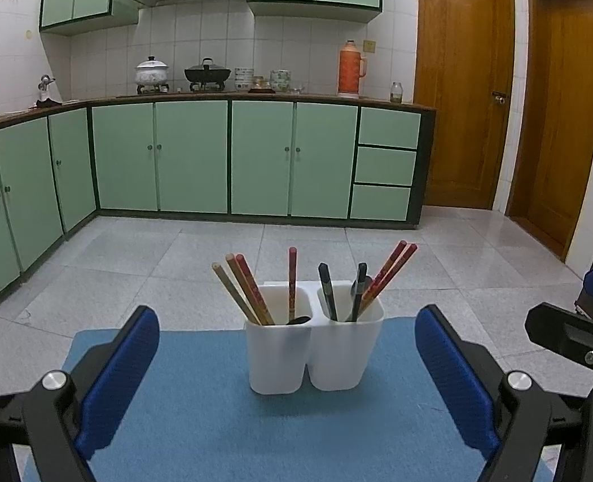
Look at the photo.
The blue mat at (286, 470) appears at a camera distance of 0.3 meters.
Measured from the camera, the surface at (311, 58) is 2.2 meters away.
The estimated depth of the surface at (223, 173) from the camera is 2.0 meters.
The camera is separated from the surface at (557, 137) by 2.0 meters.
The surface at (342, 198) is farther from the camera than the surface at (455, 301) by 0.6 meters.
